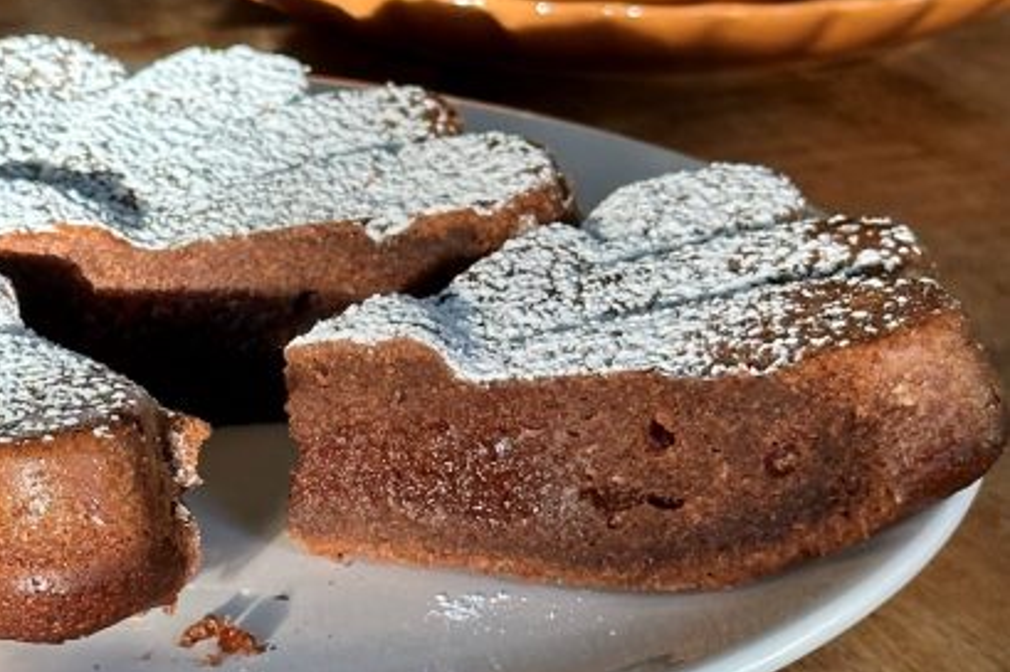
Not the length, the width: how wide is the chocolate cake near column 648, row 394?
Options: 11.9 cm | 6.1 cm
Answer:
6.1 cm
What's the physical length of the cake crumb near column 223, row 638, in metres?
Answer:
0.013 m
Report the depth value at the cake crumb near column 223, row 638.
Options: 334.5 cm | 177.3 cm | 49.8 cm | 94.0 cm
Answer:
49.8 cm
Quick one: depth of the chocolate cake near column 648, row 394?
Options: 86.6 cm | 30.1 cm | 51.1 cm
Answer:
51.1 cm
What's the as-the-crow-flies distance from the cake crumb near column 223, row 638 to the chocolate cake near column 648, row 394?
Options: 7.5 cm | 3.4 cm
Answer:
7.5 cm
